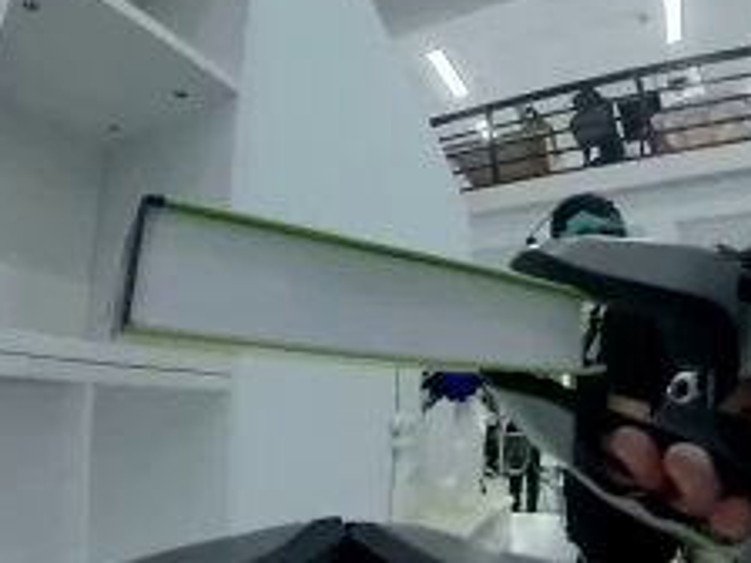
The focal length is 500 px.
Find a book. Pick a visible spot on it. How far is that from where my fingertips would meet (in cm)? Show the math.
Where the fingertips would meet: at (375, 506), depth ≈ 11.0 cm
Book: at (306, 299), depth ≈ 11.7 cm
Forward = object depth - fingertip depth = 11.7 - 11.0 = 0.7 cm
Right of the fingertips ≈ -1.6 cm
Down from the fingertips ≈ -4.7 cm
Total distance = sqrt(forward^2 + right^2 + down^2) = sqrt(0.7^2 + (-1.6)^2 + (-4.7)^2) = 5.0 cm
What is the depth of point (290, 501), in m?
0.912
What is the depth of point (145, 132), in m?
0.604
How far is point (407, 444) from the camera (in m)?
1.359
